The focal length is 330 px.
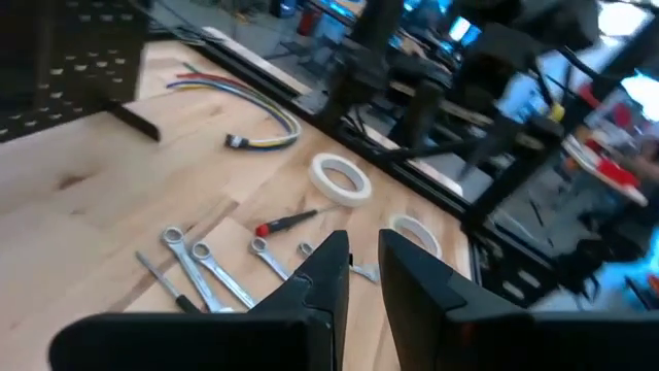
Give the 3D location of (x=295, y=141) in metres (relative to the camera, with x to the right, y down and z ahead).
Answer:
(-0.068, -0.086, 0.610)

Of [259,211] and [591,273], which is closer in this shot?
[259,211]

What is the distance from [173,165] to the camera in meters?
0.415

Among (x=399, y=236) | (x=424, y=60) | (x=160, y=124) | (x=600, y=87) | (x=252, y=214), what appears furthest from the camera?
(x=600, y=87)

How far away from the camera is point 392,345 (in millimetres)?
370

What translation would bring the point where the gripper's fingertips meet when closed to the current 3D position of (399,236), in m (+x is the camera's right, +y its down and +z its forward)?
(0.009, -0.005, -0.013)

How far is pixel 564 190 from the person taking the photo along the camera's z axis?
3.478m

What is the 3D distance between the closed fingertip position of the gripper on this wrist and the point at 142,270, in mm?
267

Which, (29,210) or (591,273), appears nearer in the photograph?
(29,210)

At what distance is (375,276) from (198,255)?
0.223 meters

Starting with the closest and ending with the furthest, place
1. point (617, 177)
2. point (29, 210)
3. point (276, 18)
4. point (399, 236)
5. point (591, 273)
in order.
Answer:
point (399, 236), point (29, 210), point (591, 273), point (617, 177), point (276, 18)

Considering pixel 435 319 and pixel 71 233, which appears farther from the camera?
pixel 71 233

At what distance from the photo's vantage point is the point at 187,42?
69.5cm

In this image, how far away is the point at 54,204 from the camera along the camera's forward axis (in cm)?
30.3

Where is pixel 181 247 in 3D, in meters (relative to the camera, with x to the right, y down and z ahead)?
(-0.150, 0.059, 0.331)

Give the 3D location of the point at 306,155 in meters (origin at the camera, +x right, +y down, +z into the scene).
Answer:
(-0.046, -0.060, 0.597)

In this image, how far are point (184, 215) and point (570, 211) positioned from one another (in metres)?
4.002

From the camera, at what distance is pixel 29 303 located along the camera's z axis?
0.787ft

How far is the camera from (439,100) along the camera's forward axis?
340 millimetres

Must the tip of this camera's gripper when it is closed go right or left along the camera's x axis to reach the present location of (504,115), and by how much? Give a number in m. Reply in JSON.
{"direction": "right", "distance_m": 0.161}

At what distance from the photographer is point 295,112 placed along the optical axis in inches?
27.26

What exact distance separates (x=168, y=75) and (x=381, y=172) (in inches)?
17.02

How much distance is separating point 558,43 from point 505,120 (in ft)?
0.311

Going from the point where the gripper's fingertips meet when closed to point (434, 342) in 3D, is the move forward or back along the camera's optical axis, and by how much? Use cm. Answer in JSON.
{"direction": "back", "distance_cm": 4.8}

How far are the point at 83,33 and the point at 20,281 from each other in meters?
0.232

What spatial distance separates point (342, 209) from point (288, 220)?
0.114m

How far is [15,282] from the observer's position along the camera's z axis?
0.804 ft
